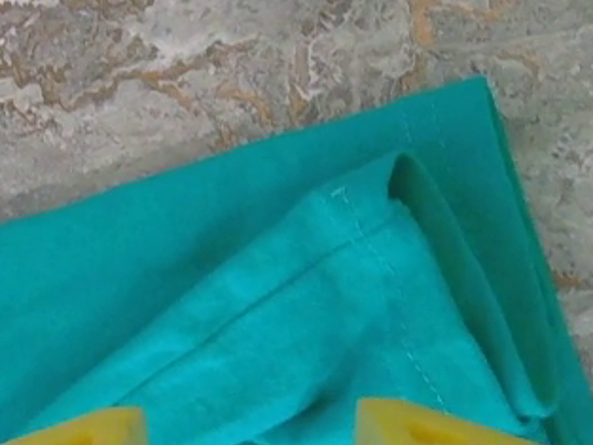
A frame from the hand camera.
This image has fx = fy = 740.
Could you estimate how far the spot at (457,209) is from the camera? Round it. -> 0.16 m.
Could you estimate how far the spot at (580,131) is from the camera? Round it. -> 0.16 m.
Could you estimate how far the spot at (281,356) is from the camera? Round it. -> 0.16 m.
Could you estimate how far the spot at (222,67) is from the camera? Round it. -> 0.18 m.
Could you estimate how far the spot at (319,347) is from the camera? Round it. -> 0.16 m.
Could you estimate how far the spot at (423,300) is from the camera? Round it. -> 0.15 m.
